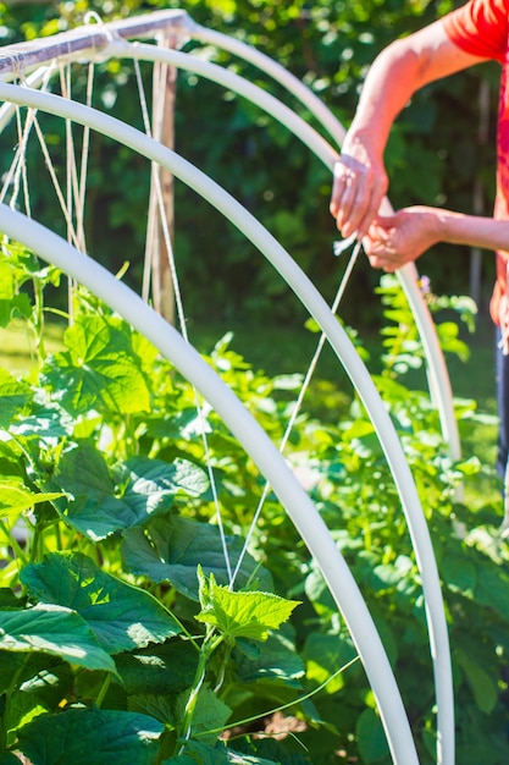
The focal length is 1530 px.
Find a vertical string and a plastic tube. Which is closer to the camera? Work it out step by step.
Vertical string: at (184, 325), depth ~ 221.5 cm
Plastic tube: at (403, 273), depth ~ 272.6 cm
Compare the depths: 221.5 < 272.6
Closer: vertical string
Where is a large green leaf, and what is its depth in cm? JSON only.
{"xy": [100, 601], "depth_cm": 198.6}
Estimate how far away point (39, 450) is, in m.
2.233
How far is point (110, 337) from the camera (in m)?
2.329
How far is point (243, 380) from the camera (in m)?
2.982
